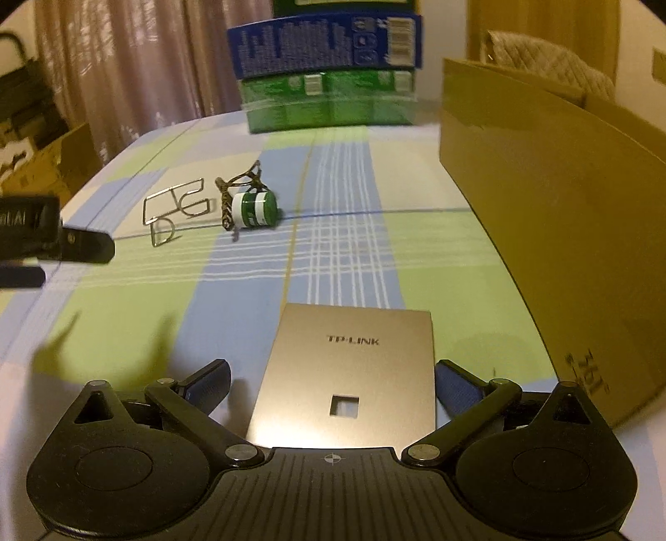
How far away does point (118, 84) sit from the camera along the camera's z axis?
105.0cm

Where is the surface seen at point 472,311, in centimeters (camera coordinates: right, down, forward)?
(8.9, 1.4, 18.4)

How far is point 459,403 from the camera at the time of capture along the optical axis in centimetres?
10.7

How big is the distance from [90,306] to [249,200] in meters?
0.17

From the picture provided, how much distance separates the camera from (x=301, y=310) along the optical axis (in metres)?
0.16

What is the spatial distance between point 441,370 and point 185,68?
5.251 feet

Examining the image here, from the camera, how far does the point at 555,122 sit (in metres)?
0.11

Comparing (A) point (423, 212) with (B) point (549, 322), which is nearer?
(B) point (549, 322)

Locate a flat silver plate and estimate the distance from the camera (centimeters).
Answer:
[354, 366], 13.8 centimeters

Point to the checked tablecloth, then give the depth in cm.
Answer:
(124, 316), 20.1 cm

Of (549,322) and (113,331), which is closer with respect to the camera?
(549,322)

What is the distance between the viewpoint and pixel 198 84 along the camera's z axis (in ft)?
3.69

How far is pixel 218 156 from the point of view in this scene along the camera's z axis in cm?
39.7

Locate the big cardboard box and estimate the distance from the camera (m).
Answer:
(553, 208), 0.136 m

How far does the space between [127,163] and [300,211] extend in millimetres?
427

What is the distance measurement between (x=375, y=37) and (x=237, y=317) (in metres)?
0.41

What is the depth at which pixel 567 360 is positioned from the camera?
13.2cm

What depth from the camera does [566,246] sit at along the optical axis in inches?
5.07

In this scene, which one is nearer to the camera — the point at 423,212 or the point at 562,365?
the point at 562,365

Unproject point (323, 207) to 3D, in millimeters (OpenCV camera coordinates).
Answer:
(-7, -73, 277)
